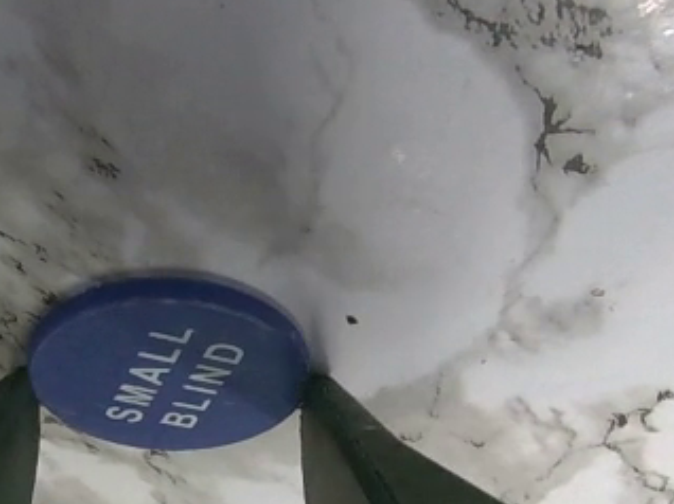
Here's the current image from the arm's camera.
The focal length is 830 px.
[request] What's the depth of the spot at pixel 448,386 in this frame? (in cm)
[reply] 15.3 cm
[request] What's the depth of the spot at pixel 467,348 in this frame? (in cm)
[reply] 14.4 cm
[request] What's the depth of the spot at pixel 564,212 in this frame? (in cm)
[reply] 12.1 cm
[request] What's the depth of the spot at pixel 265,397 in this frame? (in cm)
[reply] 14.4 cm
[request] What's the depth of the spot at pixel 554,134 in this frame? (in cm)
[reply] 11.0 cm
[request] What's the depth of the spot at pixel 140,187 in this frame? (in cm)
[reply] 10.9 cm
[request] Tell me how far into the scene the spot at pixel 643,375 sits, measured from the camera. (in cm)
[reply] 15.5 cm
